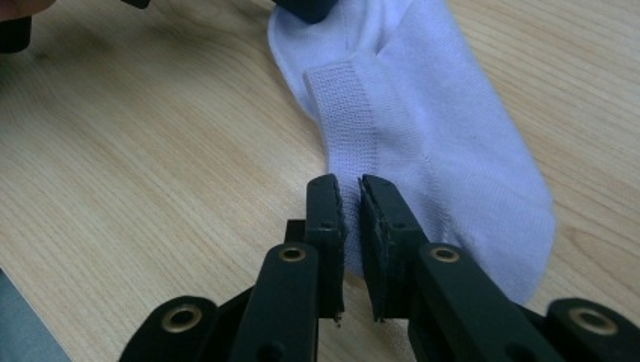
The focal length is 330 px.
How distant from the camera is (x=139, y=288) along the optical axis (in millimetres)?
109

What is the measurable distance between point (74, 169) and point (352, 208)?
0.368 feet

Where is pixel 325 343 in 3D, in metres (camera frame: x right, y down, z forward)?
(0.002, 0.049, 0.099)

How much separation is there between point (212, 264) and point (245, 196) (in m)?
0.026

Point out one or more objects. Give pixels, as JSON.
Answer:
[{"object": "ribbed cuff band", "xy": [347, 106]}]

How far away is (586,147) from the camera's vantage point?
0.391 feet

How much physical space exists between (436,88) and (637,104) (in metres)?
0.080

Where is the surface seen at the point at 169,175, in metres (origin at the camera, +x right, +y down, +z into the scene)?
(-0.057, -0.002, 0.125)

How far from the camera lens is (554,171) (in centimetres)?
11.6

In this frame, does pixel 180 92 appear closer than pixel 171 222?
No

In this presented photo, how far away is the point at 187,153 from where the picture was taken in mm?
128

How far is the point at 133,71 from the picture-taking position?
14.6 cm

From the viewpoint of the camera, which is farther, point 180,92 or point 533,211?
point 180,92

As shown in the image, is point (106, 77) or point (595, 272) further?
point (106, 77)

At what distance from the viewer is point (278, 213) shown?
4.58 inches

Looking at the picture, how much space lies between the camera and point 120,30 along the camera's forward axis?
15.7 cm

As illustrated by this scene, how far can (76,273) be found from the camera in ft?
0.369

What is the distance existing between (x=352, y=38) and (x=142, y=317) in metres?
0.130
